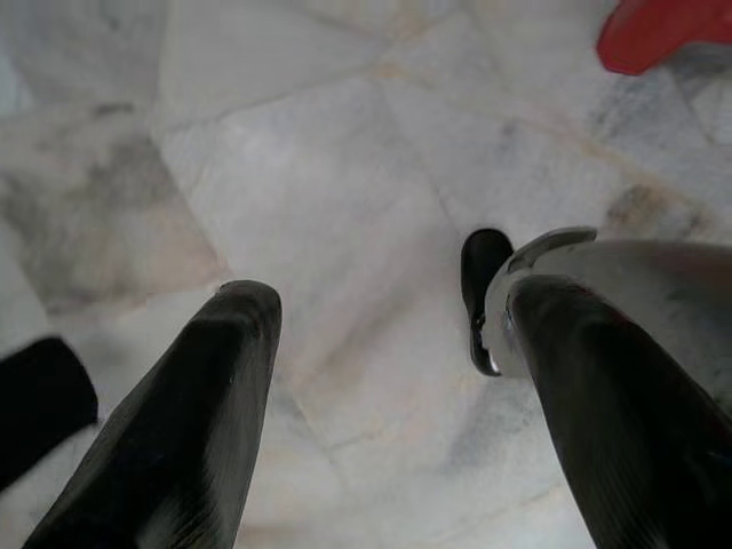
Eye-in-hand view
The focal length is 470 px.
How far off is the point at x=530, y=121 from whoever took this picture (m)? It's about 0.595 m away.
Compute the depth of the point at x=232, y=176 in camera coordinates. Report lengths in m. That's 0.655 m.
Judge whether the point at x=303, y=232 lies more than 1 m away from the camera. No
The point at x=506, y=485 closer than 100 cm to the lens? Yes
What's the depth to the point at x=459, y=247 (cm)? That's 62.1 cm.
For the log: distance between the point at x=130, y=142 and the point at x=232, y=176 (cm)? Looks like 16.6 cm.
